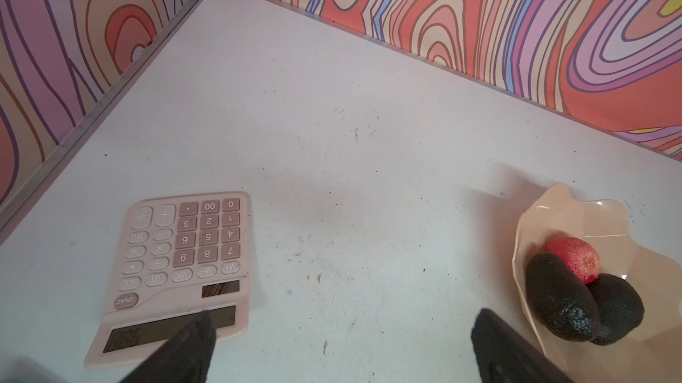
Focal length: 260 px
> Which lies nearer to the arm's fingertips, the calculator or the fruit bowl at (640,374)?
the calculator
> What's the sideways correction so the jaws line up with the avocado at (560,298)? A rough figure will do.
25 centimetres to the right
> Quick check: fingertips to the avocado at (560,298), along the approach axis, how far? A rough figure will do.
approximately 14 centimetres
> Looking at the image, is the red apple situated on the gripper's left or right?
right
